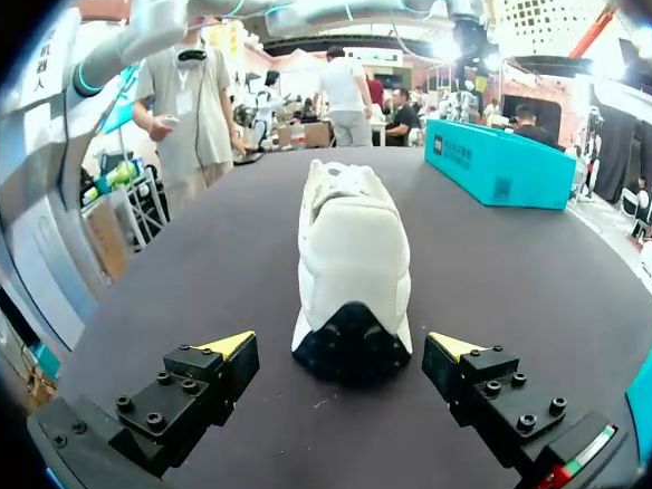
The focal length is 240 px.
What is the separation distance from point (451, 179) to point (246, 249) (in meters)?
0.487

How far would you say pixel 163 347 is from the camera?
17.3 cm

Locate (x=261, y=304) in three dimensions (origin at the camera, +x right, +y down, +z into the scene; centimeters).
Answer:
(-6.4, 5.8, 22.1)

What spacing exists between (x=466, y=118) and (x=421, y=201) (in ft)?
15.025

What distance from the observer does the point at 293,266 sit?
269 millimetres

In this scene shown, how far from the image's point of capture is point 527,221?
31.8 cm

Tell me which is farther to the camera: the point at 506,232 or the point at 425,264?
the point at 506,232

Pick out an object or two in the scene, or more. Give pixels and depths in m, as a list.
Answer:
- sneaker [351, 255]: 0.106 m

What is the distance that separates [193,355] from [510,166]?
19.88 inches

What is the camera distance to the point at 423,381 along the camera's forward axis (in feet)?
0.457

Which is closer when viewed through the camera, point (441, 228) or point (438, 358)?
point (438, 358)

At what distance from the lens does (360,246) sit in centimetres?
10.5

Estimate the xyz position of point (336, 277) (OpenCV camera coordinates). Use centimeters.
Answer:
(0.5, 1.6, 11.0)

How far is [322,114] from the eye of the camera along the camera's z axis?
268.3 cm

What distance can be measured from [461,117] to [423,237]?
4.629 m

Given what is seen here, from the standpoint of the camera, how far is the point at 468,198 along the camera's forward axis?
0.409m

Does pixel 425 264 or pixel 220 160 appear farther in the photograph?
pixel 220 160

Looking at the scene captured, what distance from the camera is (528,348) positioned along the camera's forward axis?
135 mm
